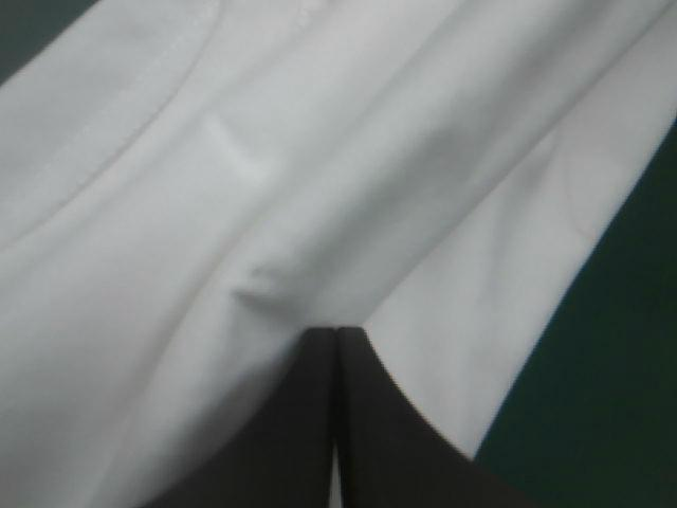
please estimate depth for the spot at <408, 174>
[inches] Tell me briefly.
The depth of the spot at <408, 174> is 4.9 inches.
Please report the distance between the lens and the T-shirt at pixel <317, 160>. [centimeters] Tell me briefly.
The T-shirt at pixel <317, 160> appears at a camera distance of 12.0 centimeters.
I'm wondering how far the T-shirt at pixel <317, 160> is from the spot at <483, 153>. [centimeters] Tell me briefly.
The 3D distance between the spot at <483, 153> and the T-shirt at pixel <317, 160> comes to 4.8 centimeters.
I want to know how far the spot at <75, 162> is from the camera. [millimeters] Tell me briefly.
The spot at <75, 162> sits 100 millimeters from the camera.
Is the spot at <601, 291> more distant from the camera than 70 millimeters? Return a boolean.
true
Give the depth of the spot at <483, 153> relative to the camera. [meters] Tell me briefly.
The camera is separated from the spot at <483, 153> by 0.139 meters.
